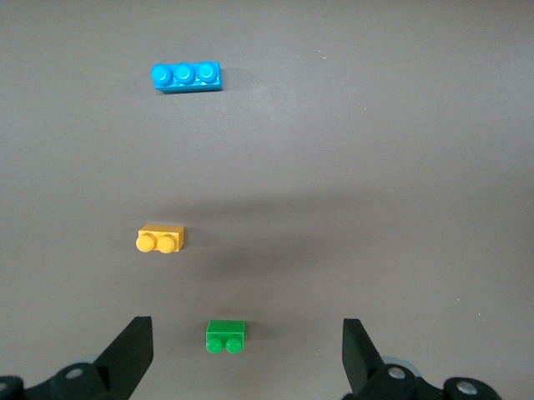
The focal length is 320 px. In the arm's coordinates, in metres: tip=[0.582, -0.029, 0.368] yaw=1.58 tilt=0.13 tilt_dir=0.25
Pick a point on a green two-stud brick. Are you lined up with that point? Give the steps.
Green two-stud brick: at (227, 337)
Going straight down, the gripper lands at: (256, 193)
Error right in the picture ~ -0.054 m
Error up in the picture ~ -0.233 m
Picture right, in the arm's axes = (cos(yaw), sin(yaw)) = (cos(1.58), sin(1.58)) = (-0.009, 1.000)
Picture up, in the arm's axes = (-sin(yaw), cos(yaw)) = (-1.000, -0.009)
Move = error right * picture right + error up * picture up = -0.054 * (-0.009, 1.000) + (-0.233) * (-1.000, -0.009) = (0.233, -0.052) m
New position = tip + move = (0.582, -0.029) + (0.233, -0.052) = (0.815, -0.081) m
Distance to move = sqrt(0.233**2 + (-0.052)**2) = 0.239 m
Lined up (within 0.02 m)? 0.239 >= 0.02, so no
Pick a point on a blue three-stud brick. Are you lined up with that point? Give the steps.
Blue three-stud brick: at (187, 77)
Going straight down, the gripper lands at: (256, 193)
Error right in the picture ~ -0.090 m
Error up in the picture ~ 0.175 m
Picture right, in the arm's axes = (cos(yaw), sin(yaw)) = (cos(1.58), sin(1.58)) = (-0.009, 1.000)
Picture up, in the arm's axes = (-sin(yaw), cos(yaw)) = (-1.000, -0.009)
Move = error right * picture right + error up * picture up = -0.090 * (-0.009, 1.000) + 0.175 * (-1.000, -0.009) = (-0.174, -0.092) m
New position = tip + move = (0.582, -0.029) + (-0.174, -0.092) = (0.408, -0.121) m
Distance to move = sqrt((-0.174)**2 + (-0.092)**2) = 0.197 m
Lined up (within 0.02 m)? 0.197 >= 0.02, so no
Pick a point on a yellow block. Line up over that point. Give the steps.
Yellow block: at (160, 240)
Going straight down, the gripper lands at: (256, 193)
Error right in the picture ~ -0.146 m
Error up in the picture ~ -0.058 m
Picture right, in the arm's axes = (cos(yaw), sin(yaw)) = (cos(1.58), sin(1.58)) = (-0.009, 1.000)
Picture up, in the arm's axes = (-sin(yaw), cos(yaw)) = (-1.000, -0.009)
Move = error right * picture right + error up * picture up = -0.146 * (-0.009, 1.000) + (-0.058) * (-1.000, -0.009) = (0.059, -0.145) m
New position = tip + move = (0.582, -0.029) + (0.059, -0.145) = (0.641, -0.174) m
Distance to move = sqrt(0.059**2 + (-0.145)**2) = 0.157 m
Already lined up (within 0.02 m)? 0.157 >= 0.02, so no
